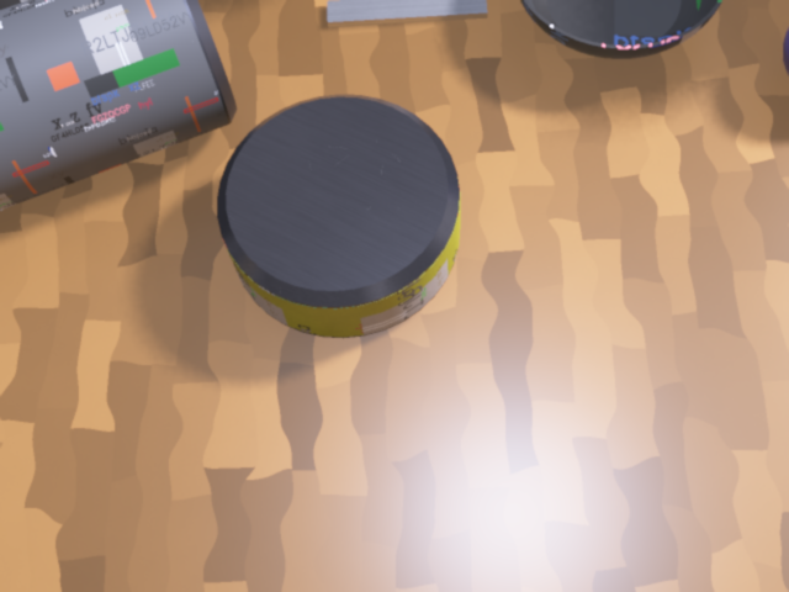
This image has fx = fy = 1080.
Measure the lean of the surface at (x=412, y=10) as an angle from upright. ~89°
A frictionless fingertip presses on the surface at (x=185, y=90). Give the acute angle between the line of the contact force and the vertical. ~66°
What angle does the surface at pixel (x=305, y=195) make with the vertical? ~90°
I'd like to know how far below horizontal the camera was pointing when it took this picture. ~65°
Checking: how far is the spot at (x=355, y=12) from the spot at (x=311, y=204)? ~112 mm
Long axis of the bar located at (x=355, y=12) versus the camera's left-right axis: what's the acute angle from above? ~2°
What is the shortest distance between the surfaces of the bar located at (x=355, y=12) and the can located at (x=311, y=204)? ~55 mm
